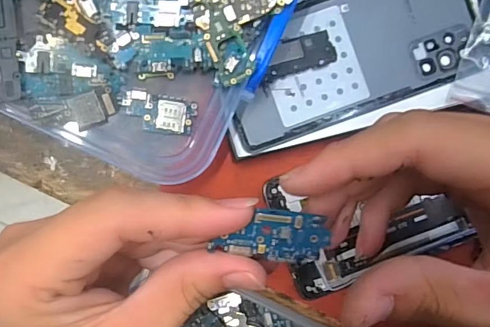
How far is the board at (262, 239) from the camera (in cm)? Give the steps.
Edge pixels: (209, 243), (318, 256)
True size ≈ 4.1 cm
Apparent size = sqrt((318 - 209)^2 + (256 - 243)^2) = 110 px
Focal length ≈ 440 px
Distance = focal length * true size / apparent size = 440 * 4.1 / 110 = 16.4 cm
